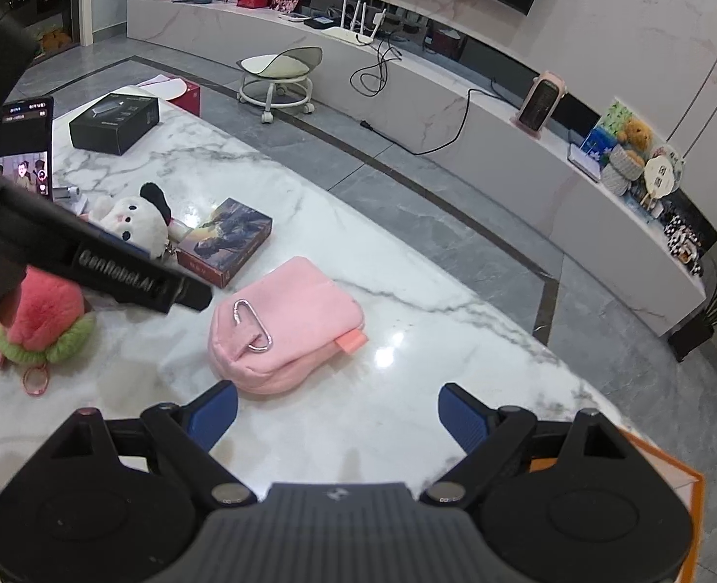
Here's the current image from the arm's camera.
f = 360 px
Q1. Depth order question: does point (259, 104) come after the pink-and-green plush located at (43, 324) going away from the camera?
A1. yes

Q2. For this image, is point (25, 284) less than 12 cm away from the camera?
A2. no

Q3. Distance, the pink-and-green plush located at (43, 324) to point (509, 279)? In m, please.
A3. 1.128

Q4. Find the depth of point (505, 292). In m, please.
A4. 1.035

